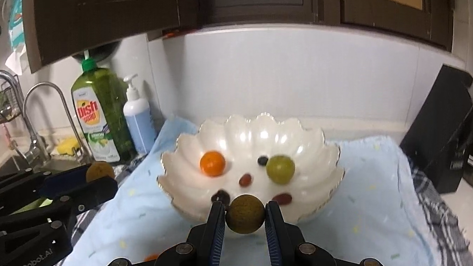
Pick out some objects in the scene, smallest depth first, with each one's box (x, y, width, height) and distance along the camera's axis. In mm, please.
- black olive: [211, 189, 20, 17]; 316 mm
- green round fruit: [266, 155, 29, 30]; 337 mm
- green dish soap bottle: [71, 51, 65, 113]; 353 mm
- orange fruit: [199, 151, 27, 26]; 371 mm
- white pump bottle: [123, 74, 33, 80]; 408 mm
- white scalloped bowl: [157, 114, 187, 110]; 441 mm
- yellow sponge: [57, 137, 23, 18]; 511 mm

